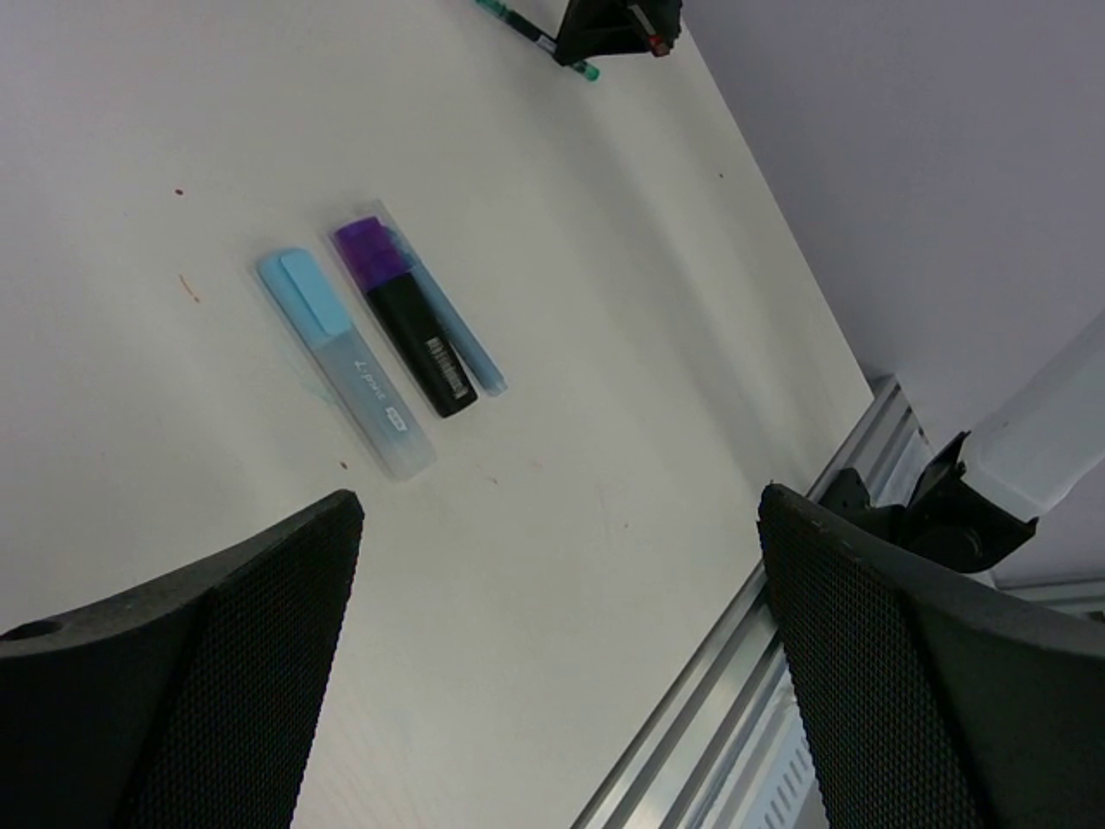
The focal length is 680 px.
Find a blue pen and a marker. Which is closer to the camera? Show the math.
Blue pen: at (294, 277), depth ≈ 29.8 cm
Marker: at (584, 68), depth ≈ 51.8 cm
Compare the depths: 29.8 < 51.8
Closer: blue pen
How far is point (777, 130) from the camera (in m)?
0.72
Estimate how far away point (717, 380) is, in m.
0.53
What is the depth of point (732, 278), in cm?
58.9
